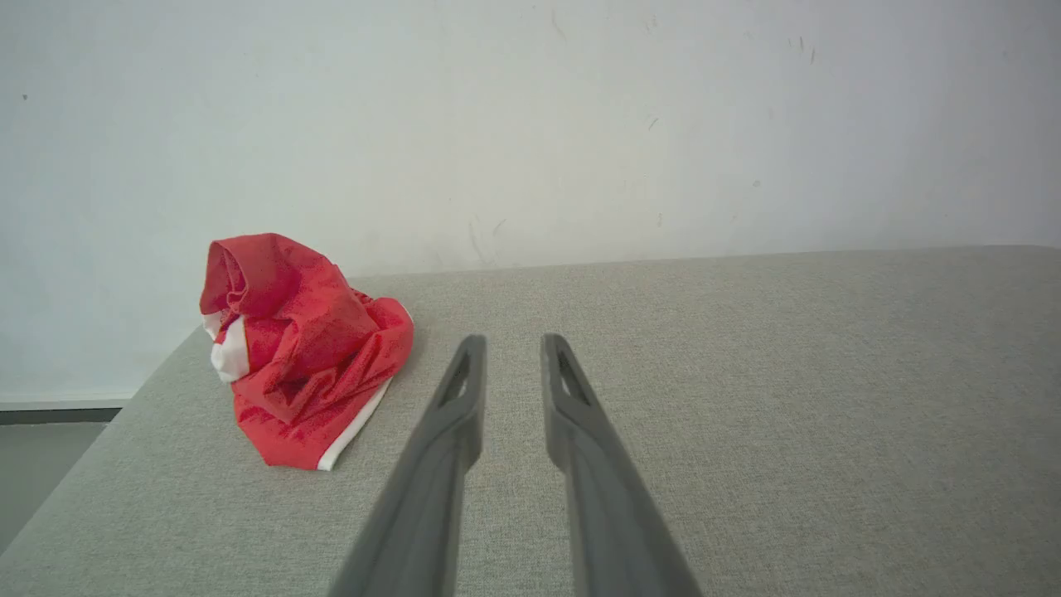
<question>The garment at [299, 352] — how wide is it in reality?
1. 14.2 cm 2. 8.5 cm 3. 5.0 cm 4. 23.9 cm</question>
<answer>1. 14.2 cm</answer>
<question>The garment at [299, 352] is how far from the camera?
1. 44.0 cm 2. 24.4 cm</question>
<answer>2. 24.4 cm</answer>
